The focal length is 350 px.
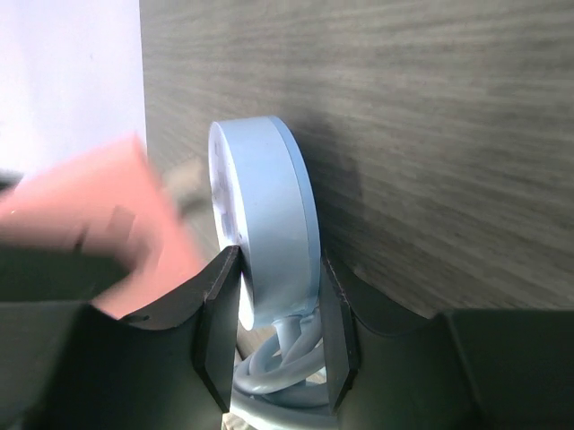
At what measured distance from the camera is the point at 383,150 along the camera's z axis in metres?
0.131

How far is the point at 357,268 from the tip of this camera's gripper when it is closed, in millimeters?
33

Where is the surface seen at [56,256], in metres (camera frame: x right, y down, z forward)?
(-0.070, 0.013, 0.105)

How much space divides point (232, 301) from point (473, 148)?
87 millimetres

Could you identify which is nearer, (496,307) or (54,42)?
(496,307)

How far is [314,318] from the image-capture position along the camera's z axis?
0.148 meters

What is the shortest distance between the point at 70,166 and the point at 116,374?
95 millimetres

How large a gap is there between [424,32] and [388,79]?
0.019 m

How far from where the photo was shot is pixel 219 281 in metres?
0.101

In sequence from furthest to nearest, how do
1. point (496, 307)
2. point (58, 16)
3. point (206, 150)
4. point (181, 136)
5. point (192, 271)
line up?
point (58, 16) > point (181, 136) > point (206, 150) > point (192, 271) > point (496, 307)

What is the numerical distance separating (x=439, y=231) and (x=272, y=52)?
0.425 feet

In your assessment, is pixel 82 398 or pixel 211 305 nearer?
pixel 82 398

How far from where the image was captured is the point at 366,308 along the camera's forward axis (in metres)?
0.082

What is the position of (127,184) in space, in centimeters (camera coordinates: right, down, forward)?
(-5.2, -1.0, 11.4)

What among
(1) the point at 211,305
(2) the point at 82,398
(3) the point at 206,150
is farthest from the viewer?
(3) the point at 206,150

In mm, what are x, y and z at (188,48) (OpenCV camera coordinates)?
(-83, -138, 291)

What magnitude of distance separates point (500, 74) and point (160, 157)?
38.5cm

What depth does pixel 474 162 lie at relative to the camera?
0.336 feet

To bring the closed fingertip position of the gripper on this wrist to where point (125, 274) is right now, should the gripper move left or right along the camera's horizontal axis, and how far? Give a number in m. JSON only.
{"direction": "left", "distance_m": 0.051}

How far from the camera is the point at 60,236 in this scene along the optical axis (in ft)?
0.352

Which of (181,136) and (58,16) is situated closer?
(181,136)

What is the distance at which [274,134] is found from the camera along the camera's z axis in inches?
5.43

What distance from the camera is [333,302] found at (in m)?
0.102

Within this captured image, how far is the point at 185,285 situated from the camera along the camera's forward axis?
9.8 centimetres

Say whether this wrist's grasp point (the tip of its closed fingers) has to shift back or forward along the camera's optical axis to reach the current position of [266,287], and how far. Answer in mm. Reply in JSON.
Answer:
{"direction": "back", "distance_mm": 20}

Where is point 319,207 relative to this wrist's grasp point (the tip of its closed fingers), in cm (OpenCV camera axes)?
(1.8, -2.1, 1.9)
